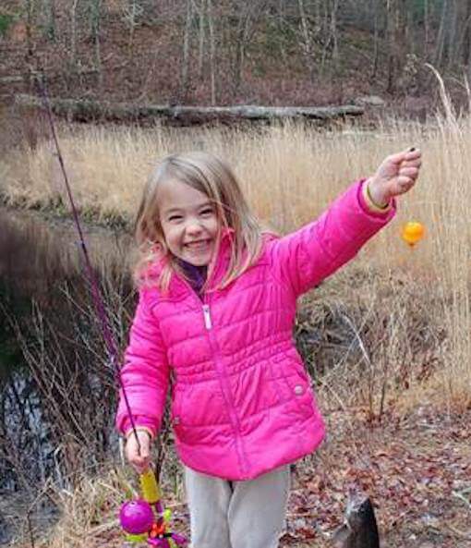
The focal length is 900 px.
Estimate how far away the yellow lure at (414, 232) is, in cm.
308.0
